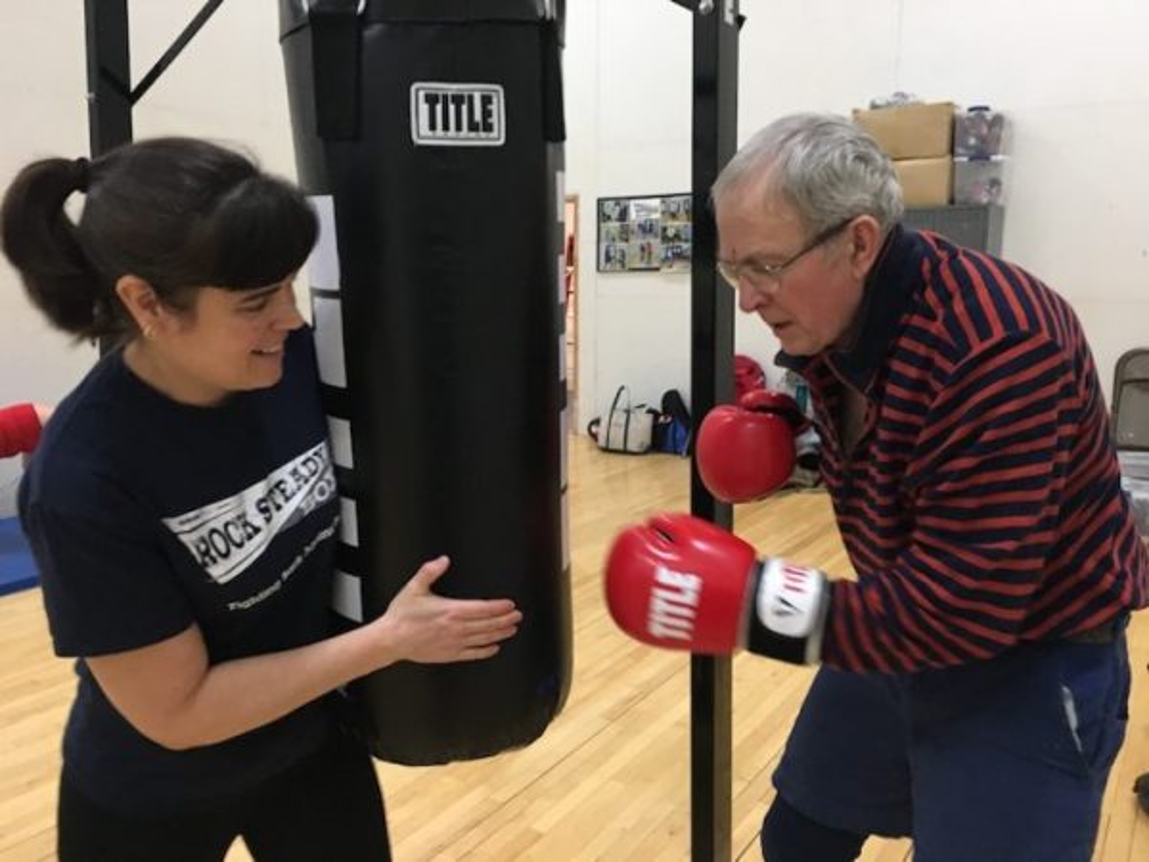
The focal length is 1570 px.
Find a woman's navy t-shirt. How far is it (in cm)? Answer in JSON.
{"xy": [184, 560], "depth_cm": 177.8}
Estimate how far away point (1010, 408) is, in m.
1.74
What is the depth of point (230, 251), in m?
1.68
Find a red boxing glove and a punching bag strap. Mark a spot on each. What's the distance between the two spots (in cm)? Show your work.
Red boxing glove: pixel (713, 592), depth ≈ 186.8 cm
Punching bag strap: pixel (552, 83), depth ≈ 191.4 cm
Difference across the image ≈ 64.6 cm
Depth difference = 191.4 - 186.8 = 4.6 cm
Distance = sqrt(difference across the image^2 + depth difference^2) = sqrt(64.6^2 + 4.6^2) = 64.8 cm
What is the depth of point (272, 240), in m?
1.70
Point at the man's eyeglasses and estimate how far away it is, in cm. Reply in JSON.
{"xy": [774, 271], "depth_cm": 185.7}
